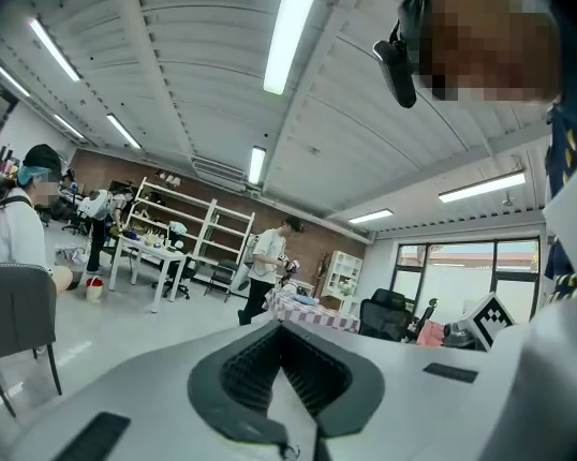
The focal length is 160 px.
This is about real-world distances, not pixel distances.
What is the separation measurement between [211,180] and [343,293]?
175.25 inches

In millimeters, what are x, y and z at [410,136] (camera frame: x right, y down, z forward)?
(1531, -1202, 1636)

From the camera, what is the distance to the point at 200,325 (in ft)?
5.731

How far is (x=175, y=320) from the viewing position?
1600 mm

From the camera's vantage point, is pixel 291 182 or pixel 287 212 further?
pixel 287 212

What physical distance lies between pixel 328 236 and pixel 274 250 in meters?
3.689

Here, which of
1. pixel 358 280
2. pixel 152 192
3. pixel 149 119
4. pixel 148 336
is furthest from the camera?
pixel 358 280

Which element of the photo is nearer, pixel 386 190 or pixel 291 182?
pixel 386 190

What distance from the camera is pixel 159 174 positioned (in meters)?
3.480

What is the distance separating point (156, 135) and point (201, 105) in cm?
198.5

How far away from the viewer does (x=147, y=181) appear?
3.679m

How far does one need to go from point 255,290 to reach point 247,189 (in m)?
3.145

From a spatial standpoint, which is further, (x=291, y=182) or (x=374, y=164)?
(x=291, y=182)

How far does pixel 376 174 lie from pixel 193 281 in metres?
4.551

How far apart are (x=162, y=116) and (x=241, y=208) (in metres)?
2.992

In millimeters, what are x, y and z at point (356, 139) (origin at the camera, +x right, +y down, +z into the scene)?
(962, -1287, 2061)

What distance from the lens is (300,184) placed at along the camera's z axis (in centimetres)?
383.3

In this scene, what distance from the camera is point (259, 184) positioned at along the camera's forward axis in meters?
4.266

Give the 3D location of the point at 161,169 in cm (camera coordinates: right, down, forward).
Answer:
(-343.9, -173.0, 359.1)

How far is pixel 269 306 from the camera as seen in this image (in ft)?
5.280

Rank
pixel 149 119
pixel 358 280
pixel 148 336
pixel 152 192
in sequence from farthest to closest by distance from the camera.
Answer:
1. pixel 358 280
2. pixel 152 192
3. pixel 149 119
4. pixel 148 336

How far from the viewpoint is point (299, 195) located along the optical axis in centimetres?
442.1

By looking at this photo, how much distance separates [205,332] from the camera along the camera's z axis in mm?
1625
